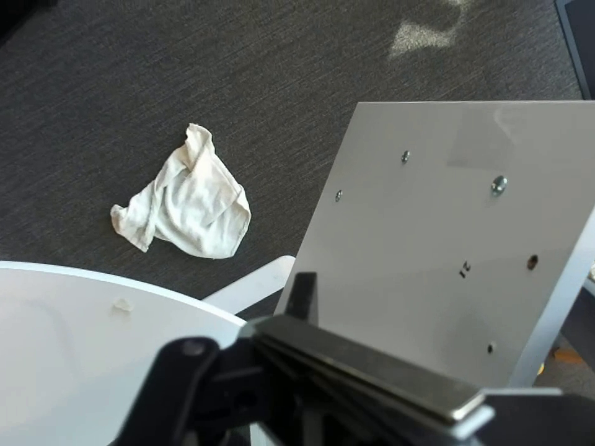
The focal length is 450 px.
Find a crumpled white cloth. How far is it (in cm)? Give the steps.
Position in the image: (189, 197)
Endpoints: (156, 176), (235, 250)
Apparent size = sqrt((235 - 156)^2 + (250 - 176)^2) = 108 px
Real size: about 27.2 cm
Depth = focal length * real size / apparent size = 450 * 27.2 / 108 = 113.3 cm
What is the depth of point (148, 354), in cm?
46.1
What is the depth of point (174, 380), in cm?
10.1
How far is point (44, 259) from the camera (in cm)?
112.8
